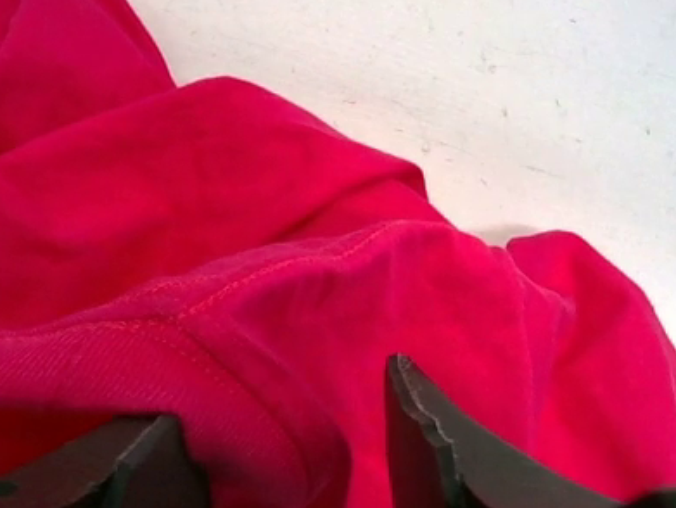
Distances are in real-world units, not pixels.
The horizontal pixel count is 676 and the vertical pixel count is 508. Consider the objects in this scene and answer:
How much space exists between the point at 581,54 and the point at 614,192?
7.3 cm

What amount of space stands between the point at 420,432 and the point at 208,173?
0.18m

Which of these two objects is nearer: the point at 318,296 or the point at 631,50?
the point at 318,296

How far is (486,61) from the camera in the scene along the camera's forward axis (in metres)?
0.33

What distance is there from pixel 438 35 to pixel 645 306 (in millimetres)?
159

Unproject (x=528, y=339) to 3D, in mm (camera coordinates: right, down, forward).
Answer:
(57, 26, 201)

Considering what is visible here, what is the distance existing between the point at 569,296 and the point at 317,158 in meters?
0.11

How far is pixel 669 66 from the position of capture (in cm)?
36.6

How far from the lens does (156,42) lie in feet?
0.96

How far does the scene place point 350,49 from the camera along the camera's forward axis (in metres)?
0.32

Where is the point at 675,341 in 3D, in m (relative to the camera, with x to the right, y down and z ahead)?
(0.166, 0.043, 0.330)

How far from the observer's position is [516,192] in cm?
32.4

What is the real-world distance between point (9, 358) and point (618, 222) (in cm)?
29.8

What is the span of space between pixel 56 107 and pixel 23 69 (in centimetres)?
1.6

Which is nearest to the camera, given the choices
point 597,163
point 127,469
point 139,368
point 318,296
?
point 127,469

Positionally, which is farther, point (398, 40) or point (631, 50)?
point (631, 50)

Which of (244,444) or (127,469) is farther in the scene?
(244,444)

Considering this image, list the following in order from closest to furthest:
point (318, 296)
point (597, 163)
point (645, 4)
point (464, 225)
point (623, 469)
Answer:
point (318, 296) < point (623, 469) < point (464, 225) < point (597, 163) < point (645, 4)

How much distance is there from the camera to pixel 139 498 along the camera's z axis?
0.08m

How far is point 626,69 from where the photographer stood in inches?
14.06

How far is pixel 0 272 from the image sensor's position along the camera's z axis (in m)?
0.22

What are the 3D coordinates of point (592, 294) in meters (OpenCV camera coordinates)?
(0.101, 0.016, 0.268)

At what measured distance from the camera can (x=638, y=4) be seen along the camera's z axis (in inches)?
14.50
